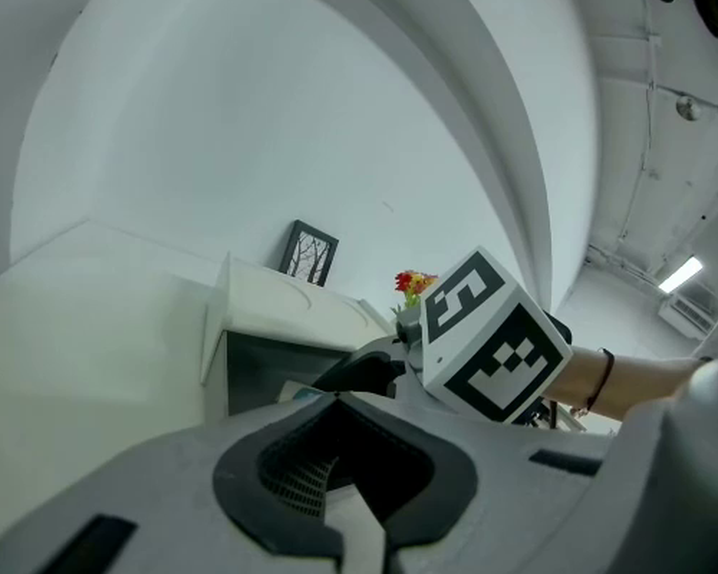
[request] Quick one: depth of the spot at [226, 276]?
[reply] 200 millimeters from the camera.
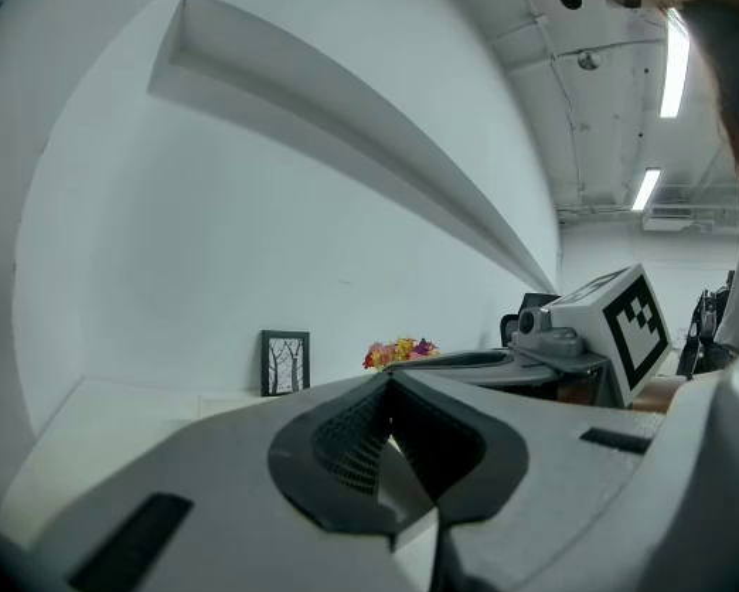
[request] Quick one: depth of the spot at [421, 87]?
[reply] 448 millimeters from the camera.
